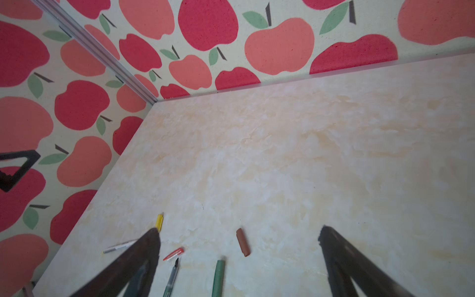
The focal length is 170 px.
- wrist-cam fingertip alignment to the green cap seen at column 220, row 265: left 1.3 inches, then down 8.9 inches
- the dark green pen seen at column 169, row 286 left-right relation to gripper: left
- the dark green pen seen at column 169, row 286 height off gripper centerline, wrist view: down 11.4 inches
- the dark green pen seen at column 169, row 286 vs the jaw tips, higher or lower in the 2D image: lower
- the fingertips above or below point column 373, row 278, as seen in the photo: above
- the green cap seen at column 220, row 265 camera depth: 11.7 inches
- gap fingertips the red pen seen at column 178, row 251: 13.0 inches
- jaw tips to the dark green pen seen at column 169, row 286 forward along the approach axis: 4.3 inches
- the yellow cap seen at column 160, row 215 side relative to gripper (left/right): left
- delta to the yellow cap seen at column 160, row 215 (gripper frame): left 7.9 inches, then down 10.1 inches, then forward 9.3 inches
